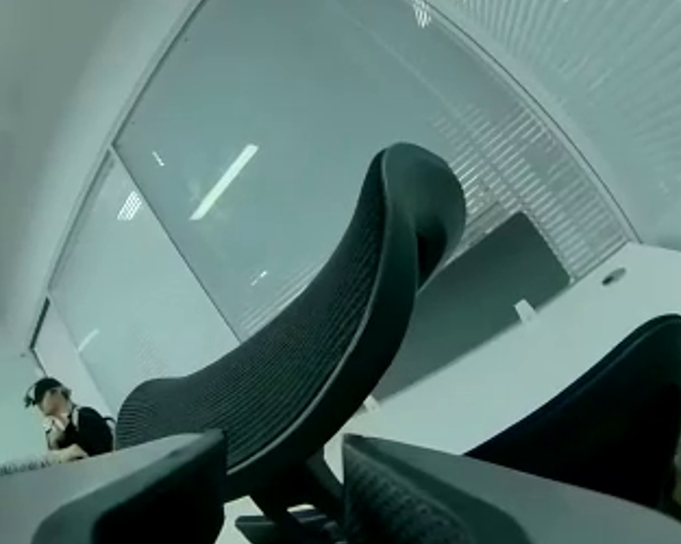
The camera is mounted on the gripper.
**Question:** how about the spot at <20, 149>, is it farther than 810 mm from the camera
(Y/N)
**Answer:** Y

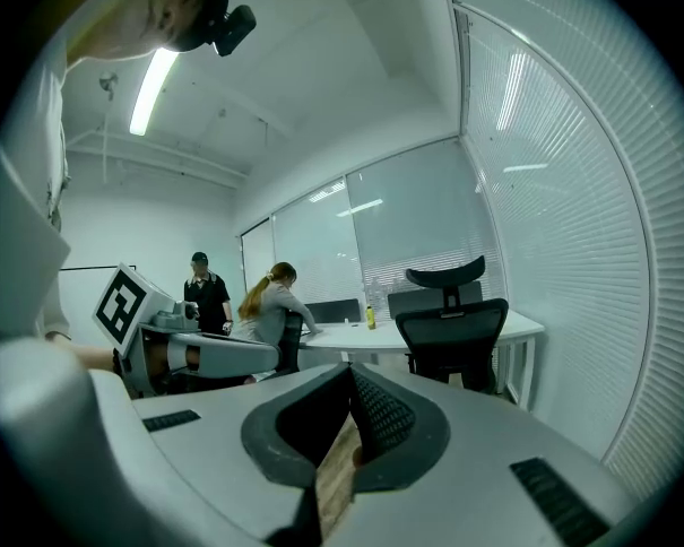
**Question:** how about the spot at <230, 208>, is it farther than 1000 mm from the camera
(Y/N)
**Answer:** Y

